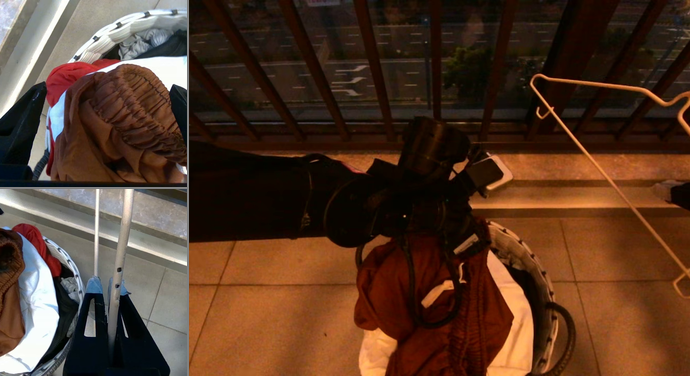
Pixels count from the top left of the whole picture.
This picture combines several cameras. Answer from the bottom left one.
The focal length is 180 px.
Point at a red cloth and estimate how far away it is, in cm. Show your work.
Position in the image: (36, 241)
Edges: (20, 223), (61, 271)
Size in the image = sqrt((61 - 20)**2 + (271 - 223)**2) = 63 px
True size ~ 15.4 cm
Distance = focal length * true size / size in the image = 180 * 15.4 / 63 = 44.0 cm
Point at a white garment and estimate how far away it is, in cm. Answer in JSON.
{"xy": [36, 305], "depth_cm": 39.9}
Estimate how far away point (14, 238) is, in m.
0.314
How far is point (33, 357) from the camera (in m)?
0.392
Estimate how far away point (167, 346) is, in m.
0.708
